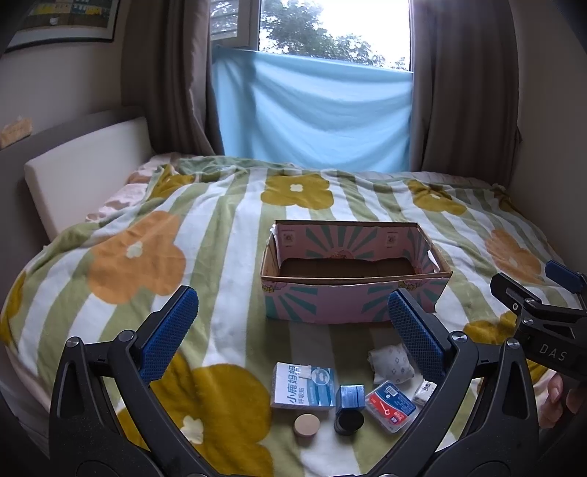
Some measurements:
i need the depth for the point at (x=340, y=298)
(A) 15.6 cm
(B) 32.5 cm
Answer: B
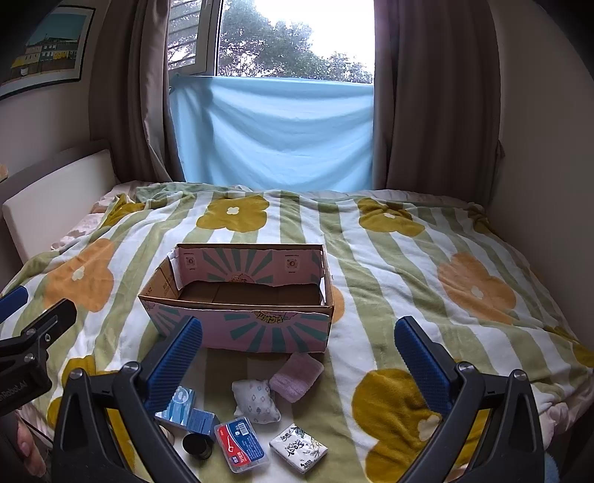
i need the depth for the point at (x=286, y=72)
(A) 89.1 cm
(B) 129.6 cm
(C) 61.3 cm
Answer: A
